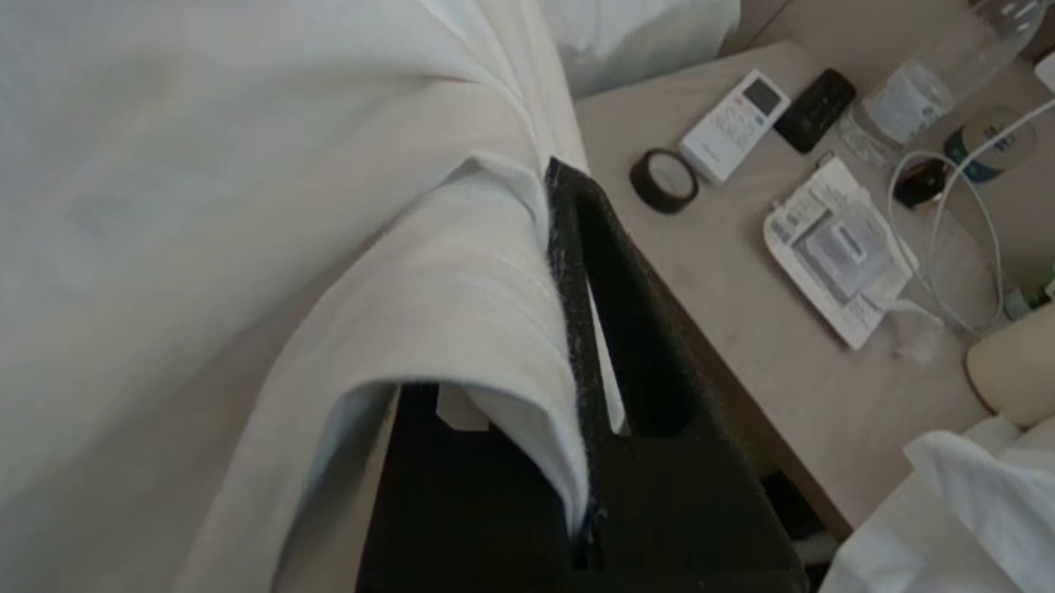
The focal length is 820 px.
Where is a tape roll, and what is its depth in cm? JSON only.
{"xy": [660, 176], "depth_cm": 71.6}
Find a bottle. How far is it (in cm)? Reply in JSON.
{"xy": [957, 62], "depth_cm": 85.5}
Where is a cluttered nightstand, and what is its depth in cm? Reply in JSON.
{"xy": [828, 403], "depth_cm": 66.5}
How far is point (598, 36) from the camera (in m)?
0.752
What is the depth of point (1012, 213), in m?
0.921
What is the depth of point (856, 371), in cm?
70.5
